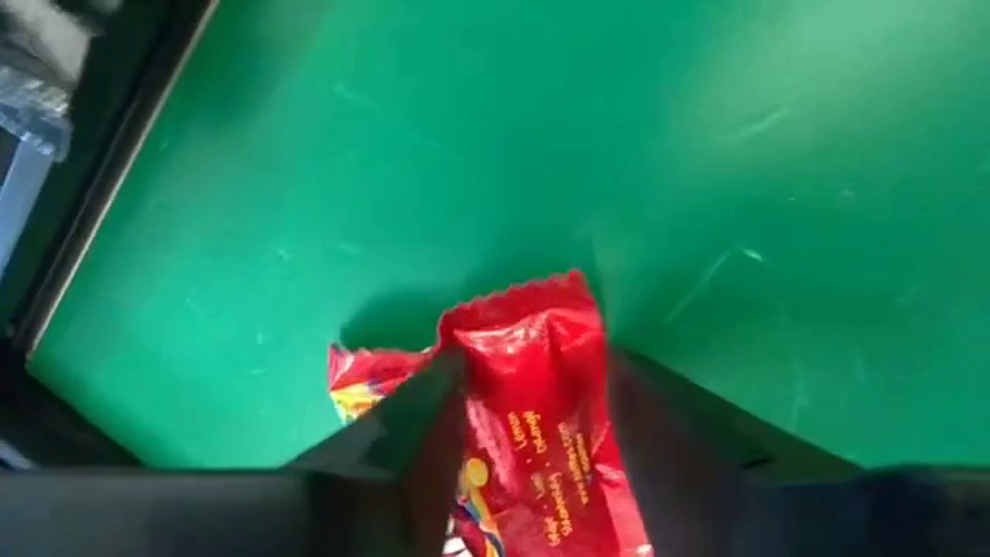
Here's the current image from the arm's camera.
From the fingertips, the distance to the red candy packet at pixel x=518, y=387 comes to 0.6 in.
